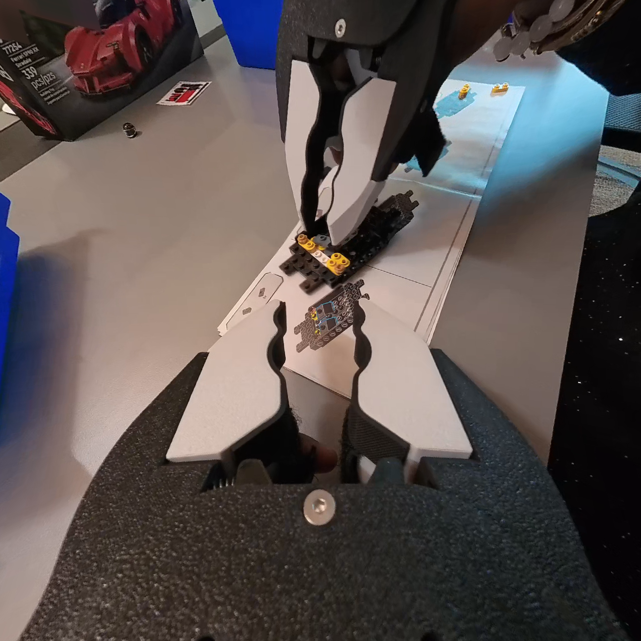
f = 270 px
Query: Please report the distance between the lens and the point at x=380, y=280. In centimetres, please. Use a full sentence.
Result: Measured from the camera, the point at x=380, y=280 is 19.1 centimetres away.
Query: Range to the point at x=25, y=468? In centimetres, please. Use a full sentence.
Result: From where the picture was taken, the point at x=25, y=468 is about 15.4 centimetres away.
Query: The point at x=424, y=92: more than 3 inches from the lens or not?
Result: Yes
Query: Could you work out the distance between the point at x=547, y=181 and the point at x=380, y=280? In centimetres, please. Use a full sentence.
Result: As the crow flies, the point at x=547, y=181 to the point at x=380, y=280 is 16.9 centimetres.
